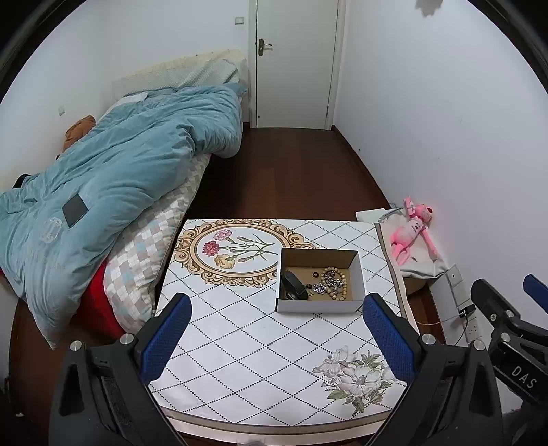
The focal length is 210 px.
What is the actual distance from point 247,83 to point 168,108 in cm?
108.2

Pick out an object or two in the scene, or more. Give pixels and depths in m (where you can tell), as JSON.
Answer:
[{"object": "small dark ring", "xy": [315, 274]}, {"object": "blue duvet", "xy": [113, 164], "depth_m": 0.479}, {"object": "patterned table", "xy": [240, 336], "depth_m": 0.384}, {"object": "wooden bead bracelet", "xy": [337, 286]}, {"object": "pink plush toy", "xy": [413, 233], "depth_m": 0.830}, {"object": "power strip", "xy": [469, 319]}]

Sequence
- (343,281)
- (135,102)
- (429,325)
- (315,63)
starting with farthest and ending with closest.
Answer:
(315,63) → (135,102) → (429,325) → (343,281)

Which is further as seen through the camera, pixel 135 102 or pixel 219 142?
pixel 135 102

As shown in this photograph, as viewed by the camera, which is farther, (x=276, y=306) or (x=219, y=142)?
(x=219, y=142)

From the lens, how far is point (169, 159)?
1.852 ft

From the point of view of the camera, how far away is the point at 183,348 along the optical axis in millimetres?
354

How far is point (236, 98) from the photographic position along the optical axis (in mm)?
1406

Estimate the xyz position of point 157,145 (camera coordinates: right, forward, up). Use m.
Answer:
(-0.384, 0.564, 0.285)

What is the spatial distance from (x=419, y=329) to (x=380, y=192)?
0.928 m

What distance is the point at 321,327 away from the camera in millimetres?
401

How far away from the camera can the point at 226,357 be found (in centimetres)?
35.3

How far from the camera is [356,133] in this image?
1.607 m

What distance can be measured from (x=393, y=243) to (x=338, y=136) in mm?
1577

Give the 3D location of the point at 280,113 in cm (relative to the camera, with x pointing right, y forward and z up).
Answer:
(5.6, 204.1, 131.0)

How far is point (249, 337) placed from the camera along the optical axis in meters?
0.385

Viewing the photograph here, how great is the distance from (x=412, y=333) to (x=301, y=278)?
0.413 meters

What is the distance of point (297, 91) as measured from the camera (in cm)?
184.5
